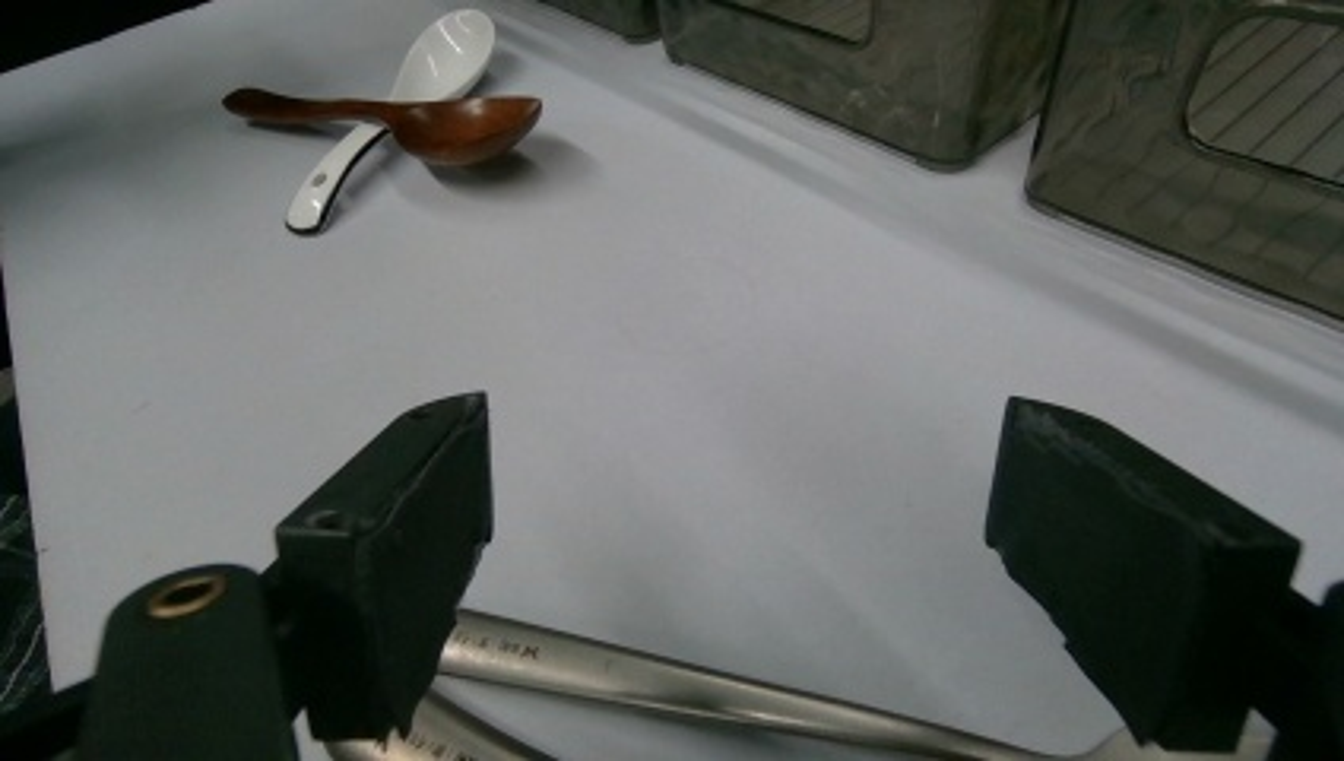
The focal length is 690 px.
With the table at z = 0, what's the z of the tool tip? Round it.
Around 4 centimeters
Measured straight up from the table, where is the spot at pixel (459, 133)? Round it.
Around 2 centimeters
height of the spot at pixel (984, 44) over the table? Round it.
Around 4 centimeters
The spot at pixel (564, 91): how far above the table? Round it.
Around 0 centimeters
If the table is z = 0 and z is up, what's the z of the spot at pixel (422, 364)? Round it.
Around 0 centimeters
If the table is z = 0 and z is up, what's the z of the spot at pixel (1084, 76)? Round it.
Around 4 centimeters
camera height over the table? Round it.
Around 13 centimeters
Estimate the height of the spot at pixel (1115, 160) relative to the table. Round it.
Around 2 centimeters
